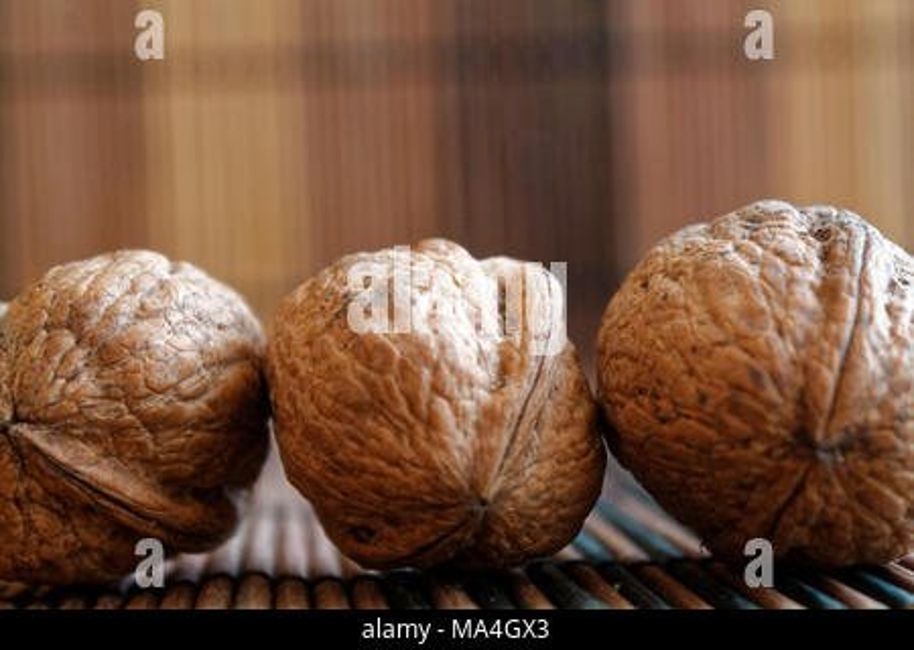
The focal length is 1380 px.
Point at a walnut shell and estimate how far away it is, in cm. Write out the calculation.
Location: (435, 415)
Endpoints: (277, 313), (581, 516)
Size in pixels = √((581 − 277)² + (516 − 313)²) = 366 px
Actual size ≈ 3.7 cm
Depth = focal length × actual size / size in pixels = 1380 × 3.7 / 366 = 14.0 cm
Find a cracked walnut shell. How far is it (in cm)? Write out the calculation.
Location: (768, 384)
Endpoints: (720, 218), (829, 563)
Size in pixels = √((829 − 720)² + (563 − 218)²) = 362 px
Actual size ≈ 3.5 cm
Depth = focal length × actual size / size in pixels = 1380 × 3.5 / 362 = 13.3 cm
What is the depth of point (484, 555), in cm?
14.3
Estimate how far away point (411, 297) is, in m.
0.139
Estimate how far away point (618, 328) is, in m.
0.146
